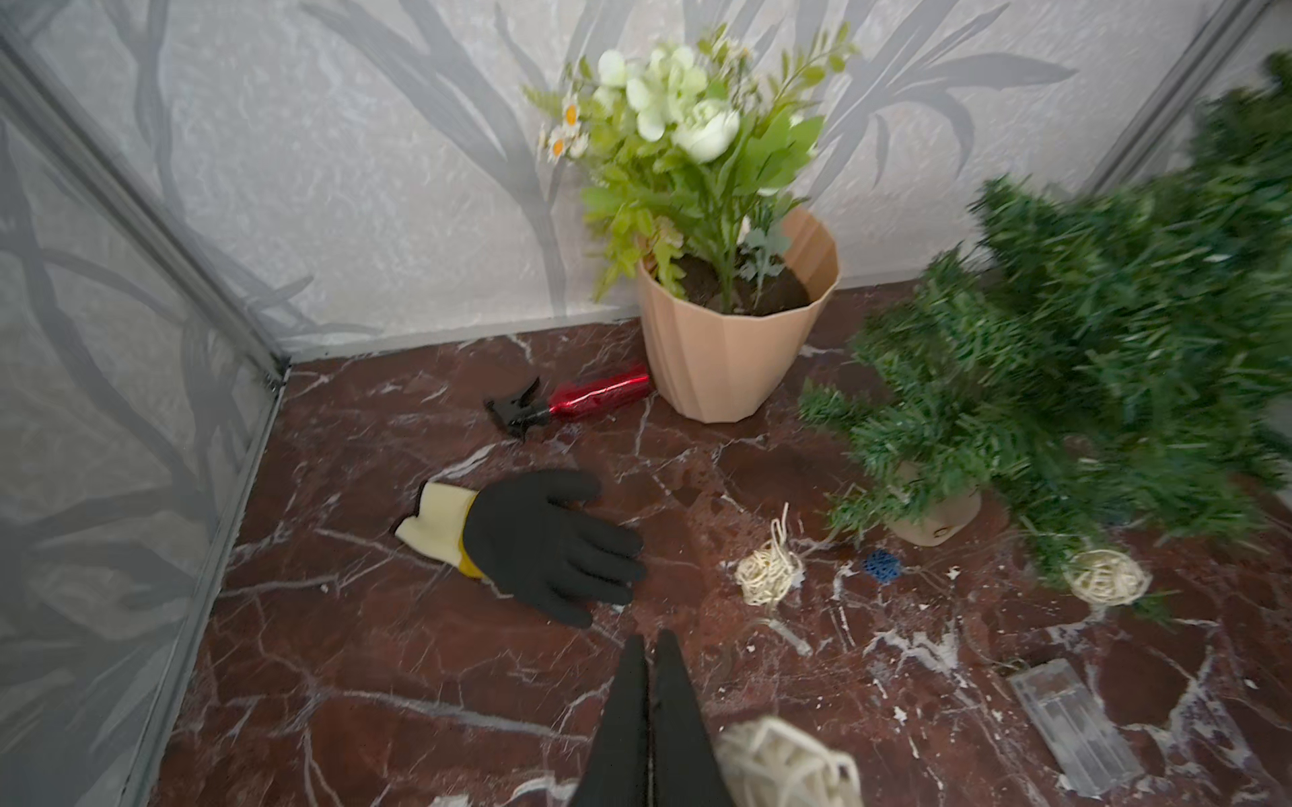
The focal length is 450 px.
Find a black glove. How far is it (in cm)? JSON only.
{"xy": [552, 541], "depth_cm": 42.7}
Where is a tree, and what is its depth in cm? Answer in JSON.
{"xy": [1090, 393], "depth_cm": 26.4}
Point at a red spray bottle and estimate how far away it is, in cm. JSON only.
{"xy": [593, 402], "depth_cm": 51.7}
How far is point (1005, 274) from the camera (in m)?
0.282
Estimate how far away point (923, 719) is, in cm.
37.7
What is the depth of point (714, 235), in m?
0.403
